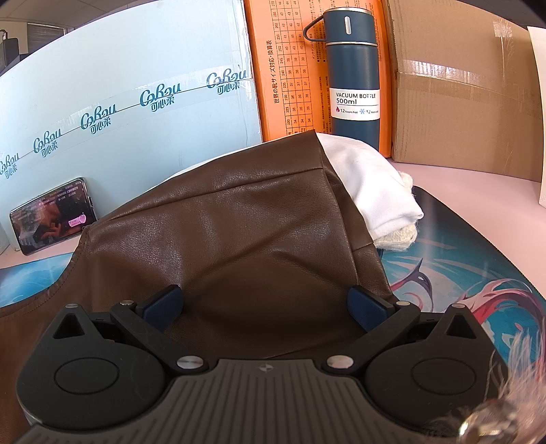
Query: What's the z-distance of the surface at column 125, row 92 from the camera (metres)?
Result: 0.254 meters
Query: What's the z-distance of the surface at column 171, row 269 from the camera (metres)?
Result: 0.142 meters
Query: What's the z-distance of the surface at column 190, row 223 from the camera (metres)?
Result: 0.146 meters
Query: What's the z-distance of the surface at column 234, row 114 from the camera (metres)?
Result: 0.319 meters
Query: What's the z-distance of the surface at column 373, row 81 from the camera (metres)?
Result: 0.251 meters
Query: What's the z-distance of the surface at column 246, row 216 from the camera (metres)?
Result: 0.144 meters
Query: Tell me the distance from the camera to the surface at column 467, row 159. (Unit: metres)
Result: 0.307 meters
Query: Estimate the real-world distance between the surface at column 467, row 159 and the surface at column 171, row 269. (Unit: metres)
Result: 0.442 meters
